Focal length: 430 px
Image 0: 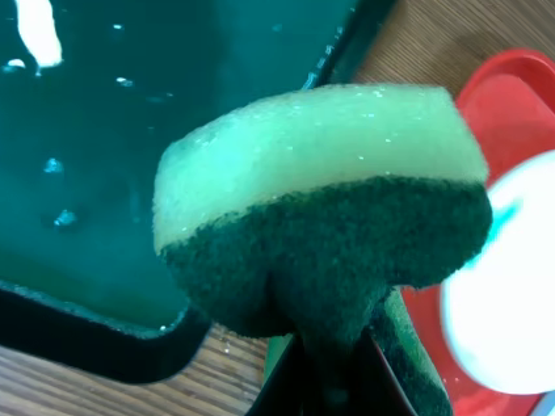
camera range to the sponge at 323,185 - 6.9 cm
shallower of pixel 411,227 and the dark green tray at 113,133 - pixel 411,227
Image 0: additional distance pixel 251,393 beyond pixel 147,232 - 3.8 cm
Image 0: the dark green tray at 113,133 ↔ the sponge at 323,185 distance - 18.2 cm
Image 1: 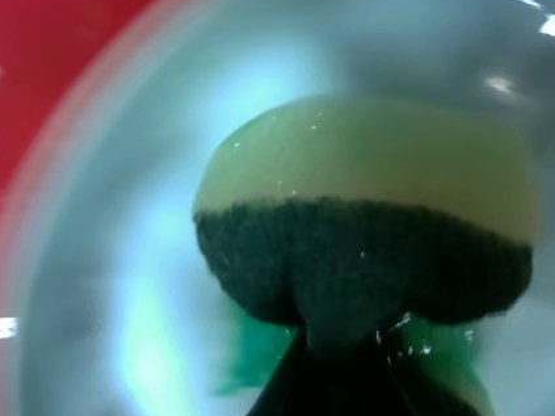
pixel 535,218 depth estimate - 10.3 cm
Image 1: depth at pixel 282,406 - 6.3 cm
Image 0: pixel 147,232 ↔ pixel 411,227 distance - 18.9 cm
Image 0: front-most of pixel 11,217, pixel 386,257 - pixel 386,257
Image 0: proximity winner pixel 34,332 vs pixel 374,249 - pixel 374,249
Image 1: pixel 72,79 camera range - 7.8 cm
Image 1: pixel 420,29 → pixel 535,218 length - 5.9 cm
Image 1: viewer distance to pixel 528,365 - 12.3 cm
